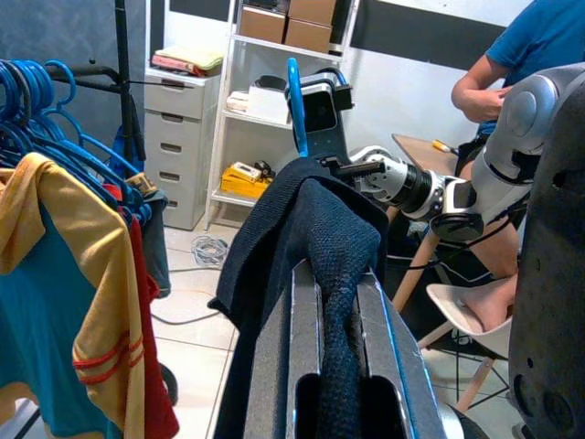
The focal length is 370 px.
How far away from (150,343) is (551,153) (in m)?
0.52

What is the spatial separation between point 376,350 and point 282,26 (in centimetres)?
197.4

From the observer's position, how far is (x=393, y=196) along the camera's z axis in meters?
0.46

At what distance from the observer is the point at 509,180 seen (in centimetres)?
37.9

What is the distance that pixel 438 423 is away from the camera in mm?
59

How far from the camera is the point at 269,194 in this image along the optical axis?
161mm

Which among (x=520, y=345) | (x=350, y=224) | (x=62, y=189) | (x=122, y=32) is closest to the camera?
(x=350, y=224)

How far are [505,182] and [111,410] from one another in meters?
0.56

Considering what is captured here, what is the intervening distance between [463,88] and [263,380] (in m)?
1.35

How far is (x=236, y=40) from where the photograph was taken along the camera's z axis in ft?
6.54

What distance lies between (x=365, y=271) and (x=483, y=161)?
0.37m

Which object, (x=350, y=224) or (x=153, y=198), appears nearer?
(x=350, y=224)

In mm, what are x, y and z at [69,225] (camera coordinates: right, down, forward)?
(-268, 10, 439)

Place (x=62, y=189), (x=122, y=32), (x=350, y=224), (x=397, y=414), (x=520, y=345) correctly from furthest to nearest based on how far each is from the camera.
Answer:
(x=122, y=32) > (x=62, y=189) > (x=520, y=345) > (x=350, y=224) > (x=397, y=414)

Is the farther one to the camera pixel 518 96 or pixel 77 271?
pixel 77 271

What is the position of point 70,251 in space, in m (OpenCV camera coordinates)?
(-0.272, 0.041, 0.450)

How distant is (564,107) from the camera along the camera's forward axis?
233 millimetres

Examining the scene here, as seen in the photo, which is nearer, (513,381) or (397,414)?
(397,414)

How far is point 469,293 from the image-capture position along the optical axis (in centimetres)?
114.8

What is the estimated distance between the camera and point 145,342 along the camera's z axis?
0.52m

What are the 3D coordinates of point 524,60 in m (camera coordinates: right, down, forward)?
(0.700, -0.478, 1.137)

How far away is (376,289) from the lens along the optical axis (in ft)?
0.27

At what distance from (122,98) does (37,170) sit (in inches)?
15.68
